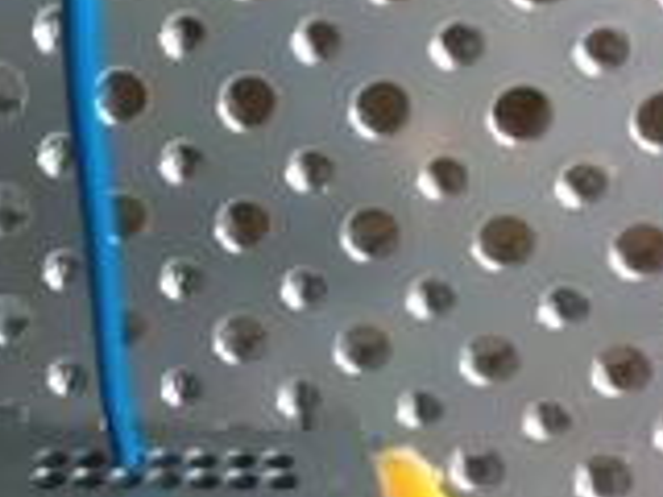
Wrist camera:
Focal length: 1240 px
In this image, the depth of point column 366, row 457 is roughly 4.9 in.
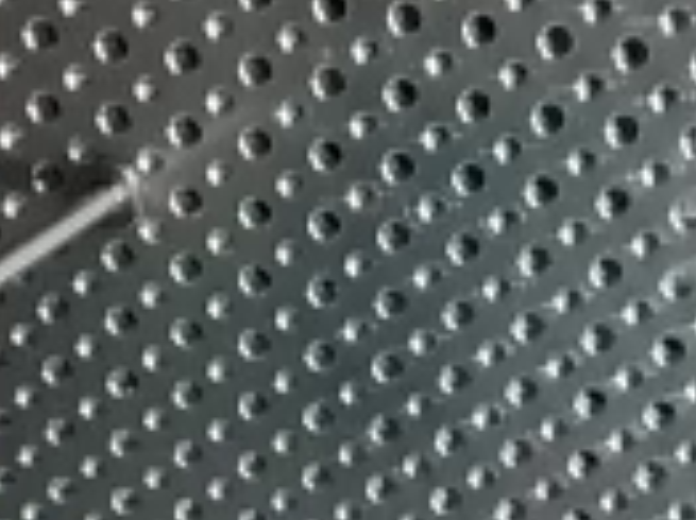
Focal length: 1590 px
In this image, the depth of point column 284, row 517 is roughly 19.4 in.
